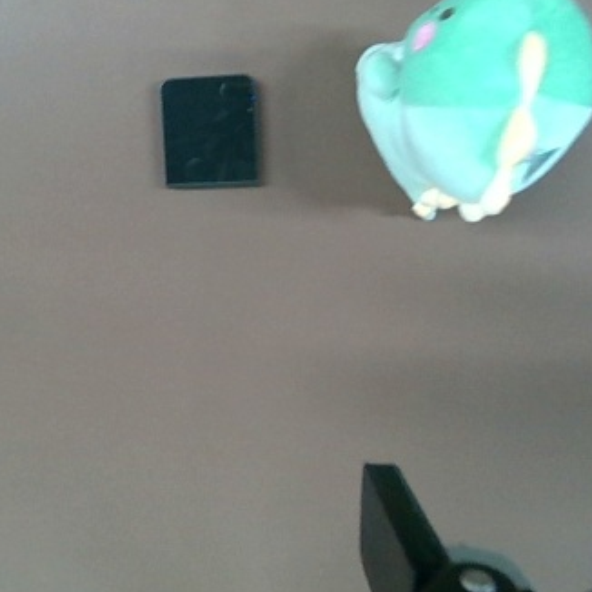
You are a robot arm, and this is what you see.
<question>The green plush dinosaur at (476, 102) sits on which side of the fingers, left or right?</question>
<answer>right</answer>
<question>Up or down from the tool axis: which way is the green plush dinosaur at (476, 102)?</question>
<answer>up</answer>
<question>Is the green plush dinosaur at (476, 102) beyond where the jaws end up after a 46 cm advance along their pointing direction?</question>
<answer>no</answer>
